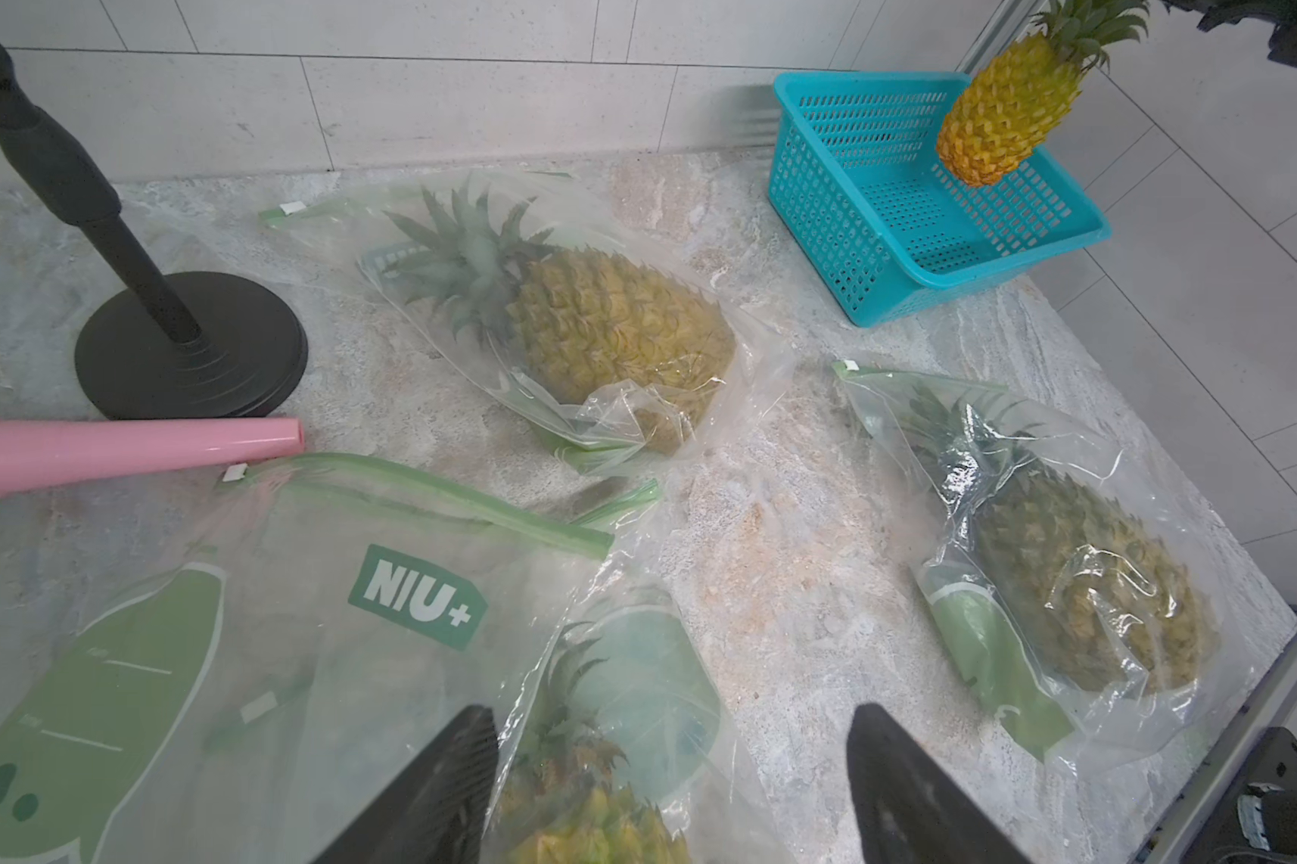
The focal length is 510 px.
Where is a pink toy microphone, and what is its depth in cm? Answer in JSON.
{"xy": [99, 445], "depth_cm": 26.2}
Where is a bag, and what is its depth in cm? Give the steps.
Position in the image: (1068, 582)
Edges: (921, 590), (1155, 488)
Apparent span = √((1155 - 921)² + (590 - 488)²) = 255 px
True span ≈ 17.4 cm
Distance = focal length · true span / apparent span = 510 · 17.4 / 255 = 34.8 cm
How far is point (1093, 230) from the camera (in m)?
0.557
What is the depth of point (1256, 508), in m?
0.571
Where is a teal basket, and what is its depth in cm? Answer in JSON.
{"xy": [871, 250], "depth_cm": 45.4}
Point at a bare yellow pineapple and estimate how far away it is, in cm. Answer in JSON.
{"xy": [1012, 105], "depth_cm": 48.5}
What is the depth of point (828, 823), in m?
0.311
